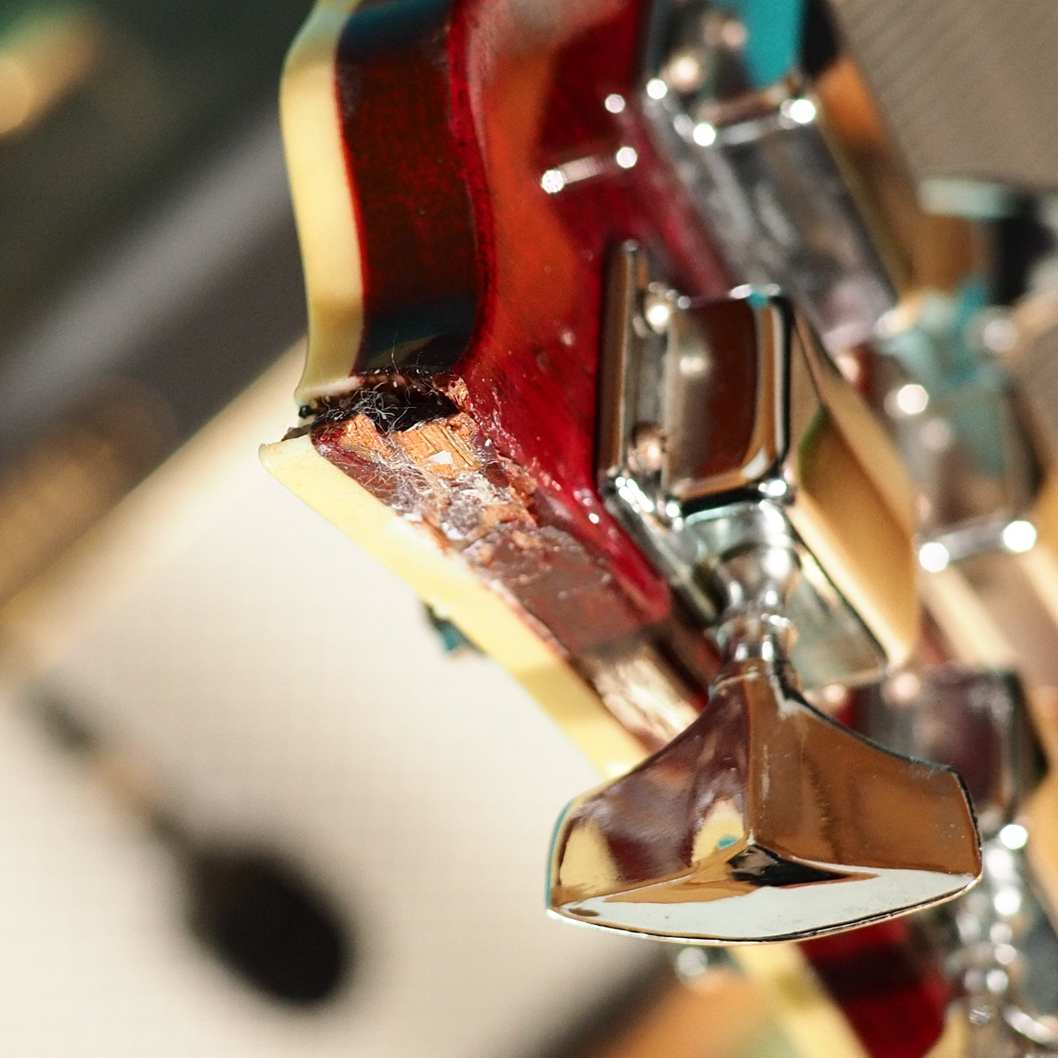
camera range gap the spot at [867, 1042] over the guitar headstock at pixel [712, 413]: 3 cm
the tuning peg button at pixel [762, 825] camera range: 15 cm
the spot at [587, 653] camera distance: 16 cm
lens-to-spot at [343, 114] distance: 15 cm
measured depth of the spot at [739, 862]: 15 cm
est. distance the spot at [343, 114] to the tuning peg button at pixel [762, 825]: 4 cm
range the guitar headstock at pixel [712, 413] to the spot at [867, 1042]: 5 cm
